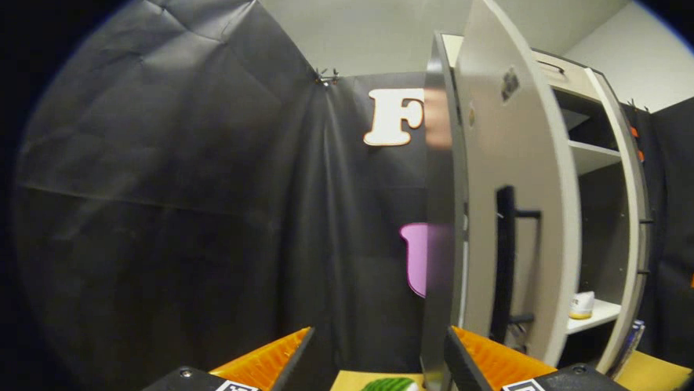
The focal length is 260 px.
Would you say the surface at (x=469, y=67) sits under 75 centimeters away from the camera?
yep
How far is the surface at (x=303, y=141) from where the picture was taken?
85.8 centimeters
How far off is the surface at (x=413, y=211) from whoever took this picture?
83.6 centimeters
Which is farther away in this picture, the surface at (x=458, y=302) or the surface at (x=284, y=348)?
the surface at (x=458, y=302)
